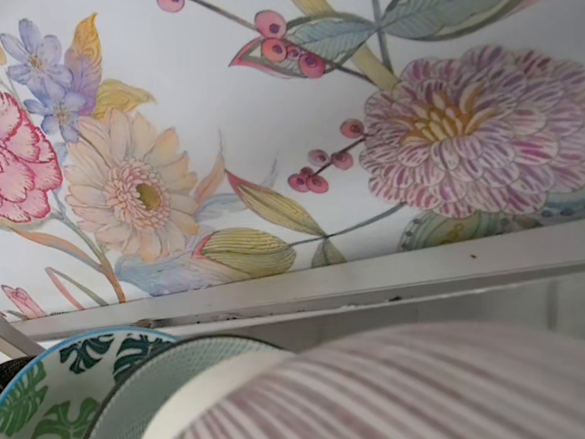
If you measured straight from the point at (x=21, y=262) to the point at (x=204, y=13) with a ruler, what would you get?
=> The distance is about 330 mm.
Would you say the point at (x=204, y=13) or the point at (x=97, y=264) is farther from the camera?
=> The point at (x=97, y=264), by depth.
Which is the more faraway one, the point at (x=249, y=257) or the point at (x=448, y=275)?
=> The point at (x=249, y=257).
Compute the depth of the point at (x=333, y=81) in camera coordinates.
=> It's about 292 mm away.
